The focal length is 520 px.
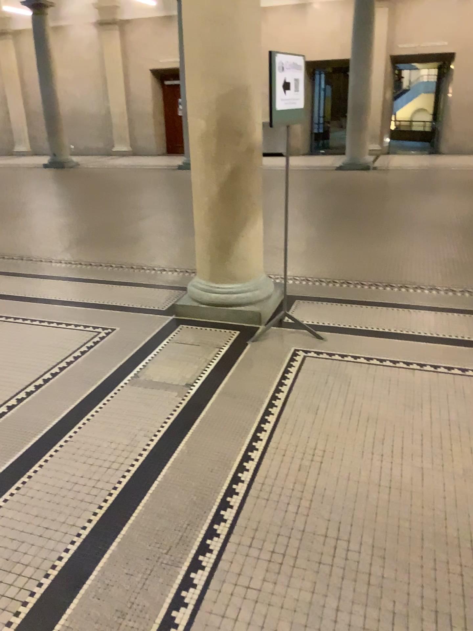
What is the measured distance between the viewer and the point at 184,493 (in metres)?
2.25

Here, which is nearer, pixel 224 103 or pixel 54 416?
pixel 54 416

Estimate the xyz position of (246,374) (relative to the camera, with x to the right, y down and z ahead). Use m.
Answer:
(0.07, 0.41, 3.21)

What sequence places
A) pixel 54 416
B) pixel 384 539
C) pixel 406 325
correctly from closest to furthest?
pixel 384 539
pixel 54 416
pixel 406 325

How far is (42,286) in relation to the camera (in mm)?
4832

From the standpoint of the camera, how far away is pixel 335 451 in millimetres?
2486

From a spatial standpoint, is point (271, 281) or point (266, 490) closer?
point (266, 490)

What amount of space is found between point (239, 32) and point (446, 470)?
2932 mm

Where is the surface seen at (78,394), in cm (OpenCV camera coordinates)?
(-91, 50, 305)

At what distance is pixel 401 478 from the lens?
7.53ft

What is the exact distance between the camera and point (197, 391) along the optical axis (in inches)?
120

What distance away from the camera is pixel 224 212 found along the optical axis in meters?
3.83

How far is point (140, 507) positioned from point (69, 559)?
0.35 metres

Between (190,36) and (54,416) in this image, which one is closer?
(54,416)

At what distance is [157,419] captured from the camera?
110 inches

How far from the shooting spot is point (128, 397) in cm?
302

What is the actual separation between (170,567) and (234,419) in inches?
38.3

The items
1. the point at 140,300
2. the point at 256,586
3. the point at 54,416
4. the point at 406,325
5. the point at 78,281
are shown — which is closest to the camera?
the point at 256,586

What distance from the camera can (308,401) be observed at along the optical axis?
2904 mm

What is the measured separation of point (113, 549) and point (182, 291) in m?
2.81

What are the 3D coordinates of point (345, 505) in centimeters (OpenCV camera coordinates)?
(45, 81, 215)

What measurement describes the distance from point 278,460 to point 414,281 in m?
2.68

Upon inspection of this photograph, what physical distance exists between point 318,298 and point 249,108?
1.61 meters
